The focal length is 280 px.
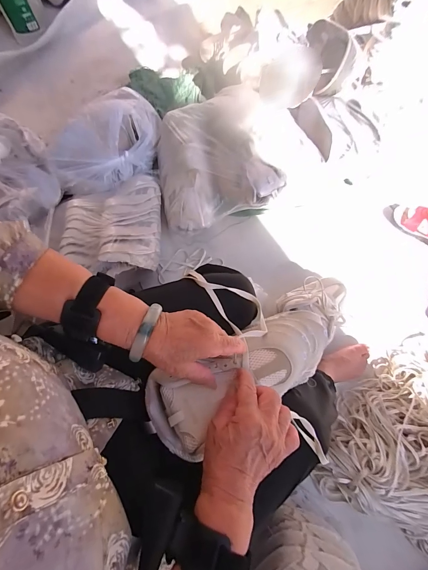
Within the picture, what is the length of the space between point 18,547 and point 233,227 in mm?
875

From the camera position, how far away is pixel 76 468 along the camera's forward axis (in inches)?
6.97

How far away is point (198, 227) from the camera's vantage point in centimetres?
83.6

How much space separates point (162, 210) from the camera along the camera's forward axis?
0.906 meters

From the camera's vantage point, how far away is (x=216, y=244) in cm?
92.3

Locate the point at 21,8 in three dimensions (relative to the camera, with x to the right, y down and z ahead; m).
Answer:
(-0.786, -1.107, 1.119)

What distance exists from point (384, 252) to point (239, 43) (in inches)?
31.29

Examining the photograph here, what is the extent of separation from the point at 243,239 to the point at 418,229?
0.513m

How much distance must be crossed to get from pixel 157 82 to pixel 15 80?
624mm

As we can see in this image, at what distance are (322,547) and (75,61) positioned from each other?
169.8cm

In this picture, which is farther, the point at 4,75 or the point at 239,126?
the point at 4,75

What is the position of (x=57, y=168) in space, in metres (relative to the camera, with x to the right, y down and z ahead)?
(-0.461, -0.334, 0.793)

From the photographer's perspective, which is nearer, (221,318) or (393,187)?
(221,318)

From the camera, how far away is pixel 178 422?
0.320 m

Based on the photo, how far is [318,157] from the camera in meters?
0.901

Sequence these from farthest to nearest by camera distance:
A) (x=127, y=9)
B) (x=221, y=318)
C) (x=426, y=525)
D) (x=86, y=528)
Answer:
(x=127, y=9)
(x=426, y=525)
(x=221, y=318)
(x=86, y=528)

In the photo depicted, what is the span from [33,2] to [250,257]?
159.6 centimetres

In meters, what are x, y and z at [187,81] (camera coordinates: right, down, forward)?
(-0.112, -0.743, 1.079)

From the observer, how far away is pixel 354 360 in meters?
0.746

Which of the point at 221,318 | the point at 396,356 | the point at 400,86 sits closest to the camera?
the point at 221,318

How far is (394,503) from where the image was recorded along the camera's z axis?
625 millimetres

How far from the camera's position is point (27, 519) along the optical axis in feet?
0.472

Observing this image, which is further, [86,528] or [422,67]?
[422,67]
